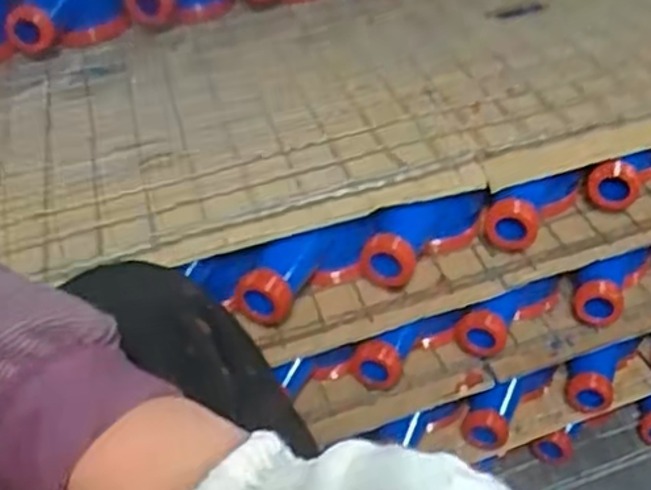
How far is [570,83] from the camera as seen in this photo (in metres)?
0.675

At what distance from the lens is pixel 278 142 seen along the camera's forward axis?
64.6 centimetres

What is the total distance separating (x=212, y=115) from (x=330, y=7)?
0.191 metres

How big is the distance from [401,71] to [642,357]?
0.381 m

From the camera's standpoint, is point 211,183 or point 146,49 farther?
point 146,49

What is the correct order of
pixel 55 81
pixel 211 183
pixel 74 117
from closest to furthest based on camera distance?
pixel 211 183 → pixel 74 117 → pixel 55 81

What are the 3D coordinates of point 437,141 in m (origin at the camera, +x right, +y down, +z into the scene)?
(0.085, -0.078, 0.629)

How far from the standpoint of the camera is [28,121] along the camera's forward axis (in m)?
0.729

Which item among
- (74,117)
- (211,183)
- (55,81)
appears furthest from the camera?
(55,81)

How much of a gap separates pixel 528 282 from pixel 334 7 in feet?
1.123

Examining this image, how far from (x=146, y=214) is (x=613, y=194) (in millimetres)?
361

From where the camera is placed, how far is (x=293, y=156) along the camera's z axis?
0.634 metres

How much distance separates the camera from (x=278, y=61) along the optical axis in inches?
29.39

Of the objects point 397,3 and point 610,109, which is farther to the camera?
point 397,3

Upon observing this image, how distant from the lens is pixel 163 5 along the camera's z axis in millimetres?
833

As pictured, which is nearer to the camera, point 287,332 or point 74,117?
point 287,332

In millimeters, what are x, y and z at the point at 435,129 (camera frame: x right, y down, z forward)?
(85, -89, 640)

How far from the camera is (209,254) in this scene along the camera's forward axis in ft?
1.915

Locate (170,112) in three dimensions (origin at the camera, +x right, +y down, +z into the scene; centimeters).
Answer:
(-13.6, -11.7, 74.7)

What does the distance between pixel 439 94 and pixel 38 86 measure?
37.4 cm

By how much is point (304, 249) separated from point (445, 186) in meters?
0.116

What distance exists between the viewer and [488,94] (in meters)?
0.671

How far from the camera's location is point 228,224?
22.53 inches
